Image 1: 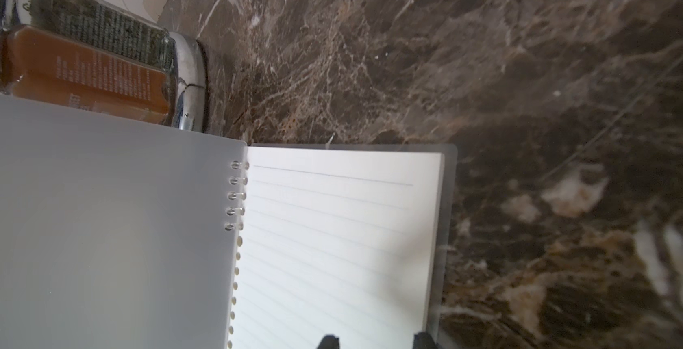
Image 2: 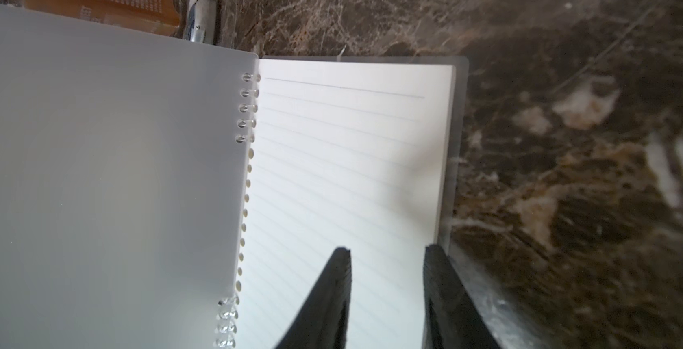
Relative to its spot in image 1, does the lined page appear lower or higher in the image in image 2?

higher

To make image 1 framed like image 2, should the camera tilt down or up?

down

